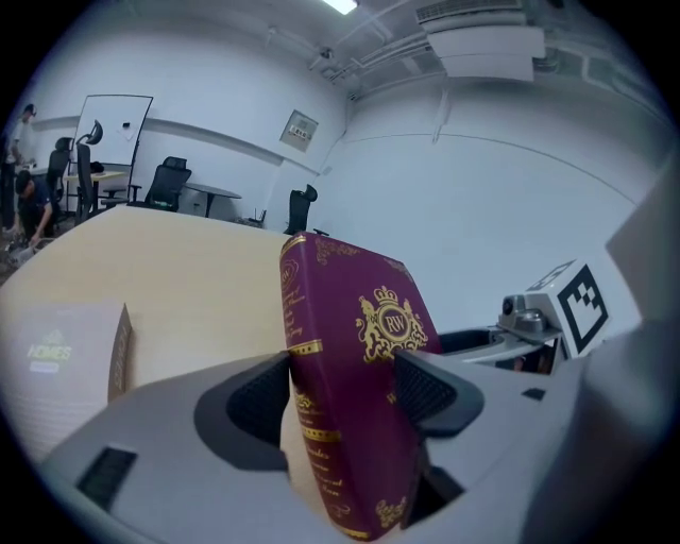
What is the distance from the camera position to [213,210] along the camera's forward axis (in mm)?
1918

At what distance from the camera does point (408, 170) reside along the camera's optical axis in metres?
1.379

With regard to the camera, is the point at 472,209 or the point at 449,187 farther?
the point at 449,187

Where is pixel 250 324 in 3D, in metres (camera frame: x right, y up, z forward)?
(-0.139, -0.079, 0.222)

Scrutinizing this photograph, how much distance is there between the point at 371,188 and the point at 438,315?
1.506 metres

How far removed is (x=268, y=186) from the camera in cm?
221.5

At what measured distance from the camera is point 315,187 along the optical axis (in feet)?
8.419

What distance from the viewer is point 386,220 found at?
61.45 inches

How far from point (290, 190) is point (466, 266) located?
2588 mm

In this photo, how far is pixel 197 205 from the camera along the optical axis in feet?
5.715

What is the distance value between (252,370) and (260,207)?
9.158 feet

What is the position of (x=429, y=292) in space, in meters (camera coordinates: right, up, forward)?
(0.726, -0.158, 1.199)

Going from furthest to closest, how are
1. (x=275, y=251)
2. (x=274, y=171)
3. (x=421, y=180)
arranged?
(x=274, y=171) > (x=421, y=180) > (x=275, y=251)

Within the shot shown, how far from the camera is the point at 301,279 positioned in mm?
112

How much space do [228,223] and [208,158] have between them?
211.8cm

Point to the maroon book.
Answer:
(345, 362)

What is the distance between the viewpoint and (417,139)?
4.238 feet

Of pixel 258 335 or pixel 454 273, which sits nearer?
pixel 258 335
